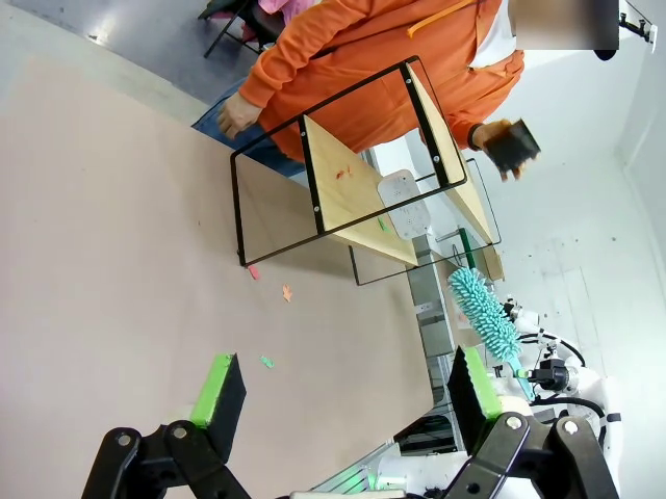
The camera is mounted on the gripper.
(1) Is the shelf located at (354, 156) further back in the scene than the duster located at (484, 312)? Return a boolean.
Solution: false
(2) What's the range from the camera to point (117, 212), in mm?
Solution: I'd say 385 millimetres.
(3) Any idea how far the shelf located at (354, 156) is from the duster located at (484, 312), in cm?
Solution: Straight line: 52.2 centimetres.
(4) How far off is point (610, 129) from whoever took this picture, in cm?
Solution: Depth: 232.5 centimetres.
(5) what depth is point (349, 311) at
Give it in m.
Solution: Somewhere near 0.822 metres.
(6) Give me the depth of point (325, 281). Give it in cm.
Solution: It's 77.0 centimetres away.
